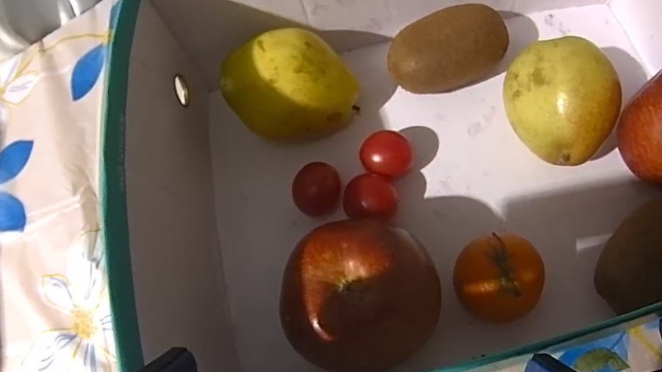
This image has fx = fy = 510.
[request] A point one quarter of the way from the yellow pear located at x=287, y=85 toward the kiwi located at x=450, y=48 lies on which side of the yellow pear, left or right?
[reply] Right
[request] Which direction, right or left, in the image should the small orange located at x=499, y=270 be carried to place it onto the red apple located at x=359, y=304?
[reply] Left
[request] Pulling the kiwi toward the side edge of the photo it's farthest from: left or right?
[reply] Left
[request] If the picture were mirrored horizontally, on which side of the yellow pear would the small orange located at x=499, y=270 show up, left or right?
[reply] Left
